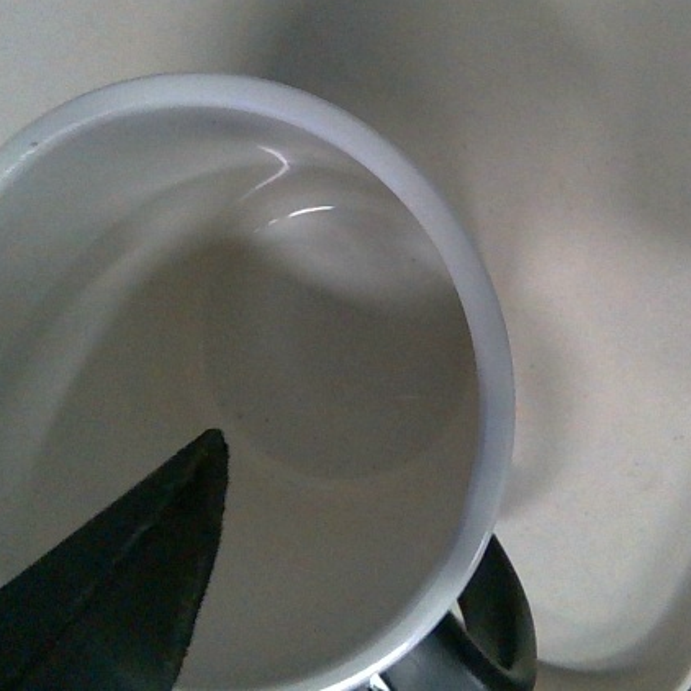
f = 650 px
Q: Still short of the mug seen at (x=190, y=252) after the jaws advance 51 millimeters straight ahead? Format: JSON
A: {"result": true}
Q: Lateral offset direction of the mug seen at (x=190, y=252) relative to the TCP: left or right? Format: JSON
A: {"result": "left"}
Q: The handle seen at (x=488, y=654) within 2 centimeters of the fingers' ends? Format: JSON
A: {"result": false}
